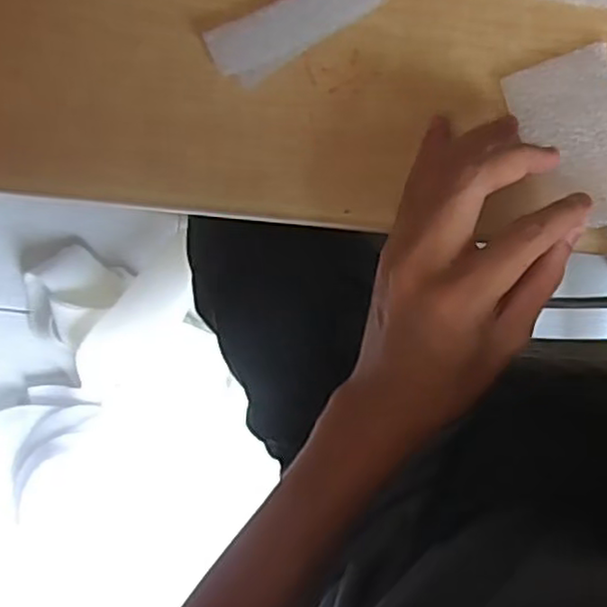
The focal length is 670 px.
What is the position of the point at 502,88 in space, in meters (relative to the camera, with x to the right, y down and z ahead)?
(0.096, -0.103, 0.300)

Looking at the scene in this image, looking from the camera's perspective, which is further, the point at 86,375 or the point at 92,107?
the point at 86,375

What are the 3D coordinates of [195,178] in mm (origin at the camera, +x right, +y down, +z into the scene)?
(-52, -66, 356)

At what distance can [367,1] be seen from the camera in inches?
12.47

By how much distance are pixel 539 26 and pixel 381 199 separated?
0.370ft

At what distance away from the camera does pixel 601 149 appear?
28.3 centimetres

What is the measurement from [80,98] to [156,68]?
0.04 metres

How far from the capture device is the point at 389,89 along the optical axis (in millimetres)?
322

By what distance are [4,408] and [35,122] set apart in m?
1.02

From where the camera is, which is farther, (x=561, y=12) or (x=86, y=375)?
(x=86, y=375)

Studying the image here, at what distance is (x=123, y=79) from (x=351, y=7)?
12.4 cm

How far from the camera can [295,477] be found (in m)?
0.33

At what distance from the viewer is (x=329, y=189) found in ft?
1.10

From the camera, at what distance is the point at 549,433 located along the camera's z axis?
0.43m

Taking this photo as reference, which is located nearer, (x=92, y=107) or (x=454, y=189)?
(x=454, y=189)

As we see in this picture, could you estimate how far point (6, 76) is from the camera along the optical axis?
14.72 inches

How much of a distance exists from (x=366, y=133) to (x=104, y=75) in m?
0.14

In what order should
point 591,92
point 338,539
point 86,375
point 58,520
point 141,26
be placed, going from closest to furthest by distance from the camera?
point 591,92, point 338,539, point 141,26, point 86,375, point 58,520

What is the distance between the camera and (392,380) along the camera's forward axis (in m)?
0.29

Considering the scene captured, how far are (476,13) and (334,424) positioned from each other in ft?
0.69

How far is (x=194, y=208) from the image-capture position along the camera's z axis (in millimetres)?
360

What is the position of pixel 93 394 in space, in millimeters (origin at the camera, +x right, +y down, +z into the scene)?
(-322, 140, 1176)

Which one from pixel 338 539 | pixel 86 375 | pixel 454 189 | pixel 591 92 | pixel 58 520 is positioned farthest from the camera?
pixel 58 520
